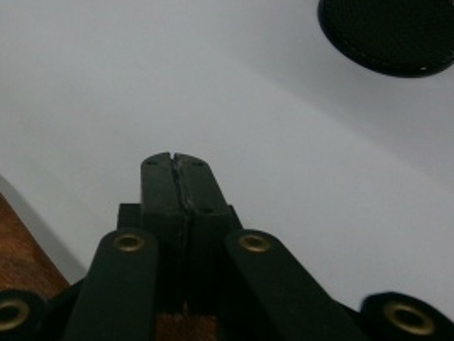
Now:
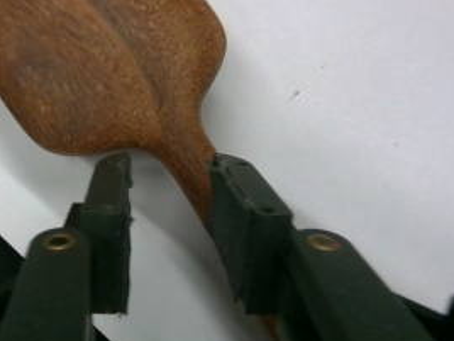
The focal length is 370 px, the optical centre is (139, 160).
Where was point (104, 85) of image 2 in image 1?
moved
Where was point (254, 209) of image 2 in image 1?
on the gripper
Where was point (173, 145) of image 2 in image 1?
moved
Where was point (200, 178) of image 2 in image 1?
moved
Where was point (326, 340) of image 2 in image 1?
on the gripper
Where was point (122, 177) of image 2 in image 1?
on the gripper
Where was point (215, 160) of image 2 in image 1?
on the gripper
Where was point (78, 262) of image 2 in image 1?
on the gripper
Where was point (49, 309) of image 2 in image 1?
on the gripper
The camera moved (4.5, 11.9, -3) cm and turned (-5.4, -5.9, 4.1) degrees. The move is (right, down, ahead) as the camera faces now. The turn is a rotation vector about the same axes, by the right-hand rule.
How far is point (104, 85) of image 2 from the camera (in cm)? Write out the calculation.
In image 1: it moved, so can't triangulate
Estimated depth ~ 12.1 cm
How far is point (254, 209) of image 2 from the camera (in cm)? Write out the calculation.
In image 1: it moves with the camera, so can't triangulate
Estimated depth ~ 7.3 cm
